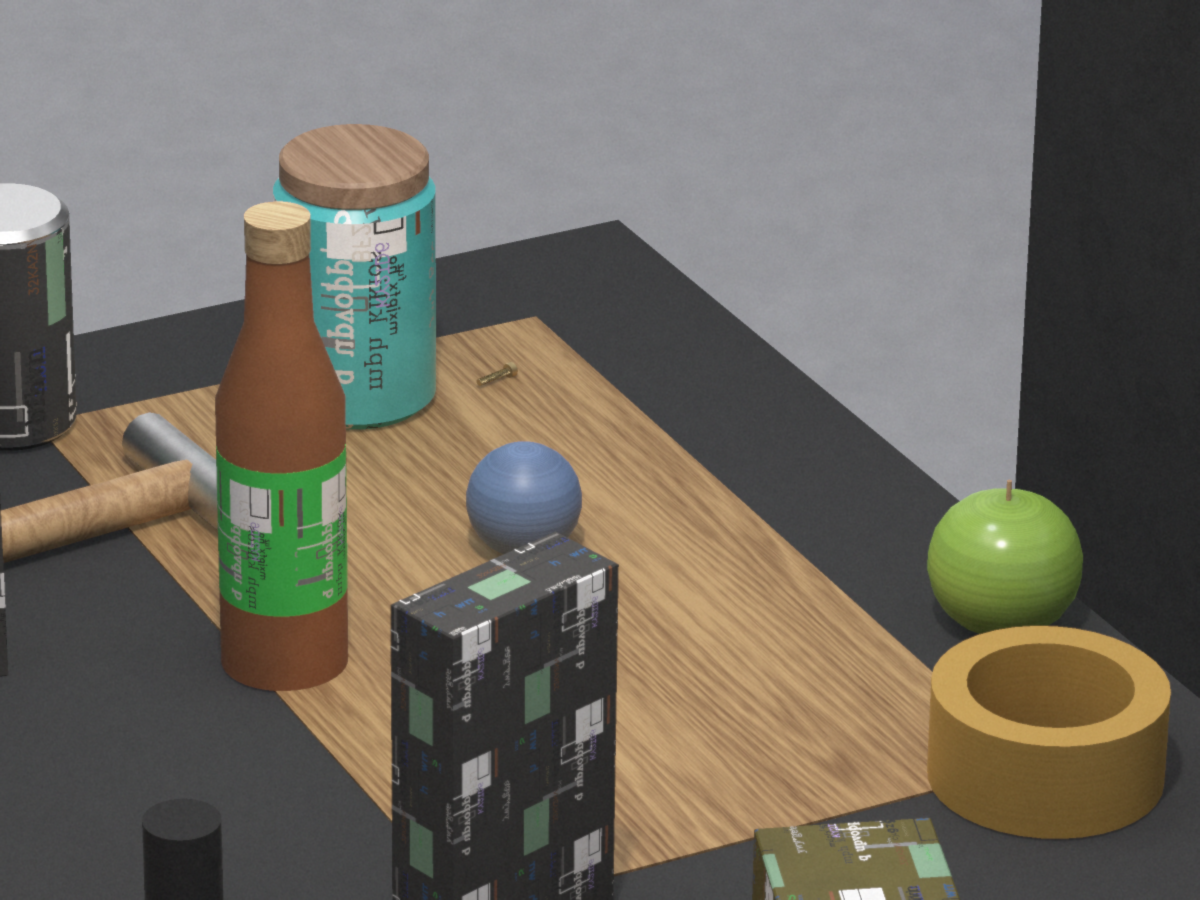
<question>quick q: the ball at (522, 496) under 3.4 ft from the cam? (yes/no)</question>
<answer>No.</answer>
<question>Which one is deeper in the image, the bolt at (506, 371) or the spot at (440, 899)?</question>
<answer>The bolt at (506, 371) sits farther back.</answer>
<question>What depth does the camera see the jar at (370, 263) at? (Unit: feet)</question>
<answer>Looks like 8.8 ft.</answer>
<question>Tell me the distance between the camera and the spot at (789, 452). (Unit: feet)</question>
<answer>Around 9.0 ft.</answer>
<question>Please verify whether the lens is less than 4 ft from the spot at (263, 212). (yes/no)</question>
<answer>No.</answer>
